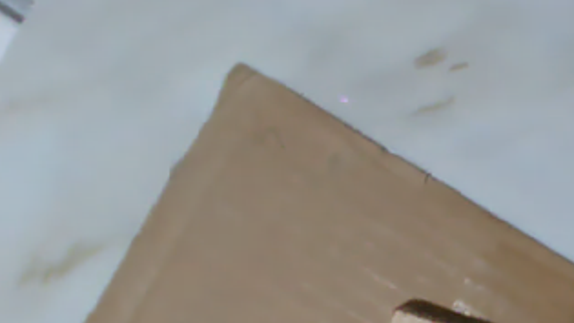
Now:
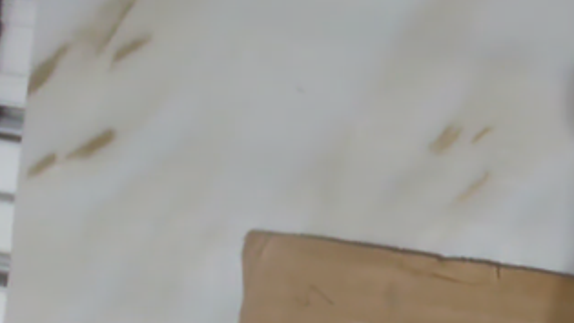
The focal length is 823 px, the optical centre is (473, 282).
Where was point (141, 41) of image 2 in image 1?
out of view
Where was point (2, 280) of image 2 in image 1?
[17, 19]
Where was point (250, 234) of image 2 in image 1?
[238, 65]
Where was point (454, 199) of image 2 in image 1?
[415, 108]
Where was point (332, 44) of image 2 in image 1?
out of view
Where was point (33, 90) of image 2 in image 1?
out of view
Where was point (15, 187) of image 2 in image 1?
out of view
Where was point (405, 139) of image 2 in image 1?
[396, 43]
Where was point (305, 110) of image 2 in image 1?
out of view
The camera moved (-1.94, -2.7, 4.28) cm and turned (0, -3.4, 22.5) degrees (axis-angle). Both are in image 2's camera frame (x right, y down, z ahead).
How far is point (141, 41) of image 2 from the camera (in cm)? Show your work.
In image 1: out of view, so can't triangulate
Estimated depth ≈ 24.9 cm
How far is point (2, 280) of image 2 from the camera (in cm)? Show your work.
In image 1: (17, 19)
Lens distortion: small
With the camera's turn undone = (17, 19) rotated by (0, 3.4, -22.5) degrees = (15, 207)
Shift in y = 207 − 280 = -73 px
Pixels from centre = 207 − 282 = -75 px
Depth = (focal length × move down − pixels from centre × move ahead) ÷ shift = (823 × (-2.7) − (-75) × 4.28) ÷ (-73) = (-2222.1 − (-321)) ÷ (-73) = -1901.1 ÷ (-73) = 26.0 cm
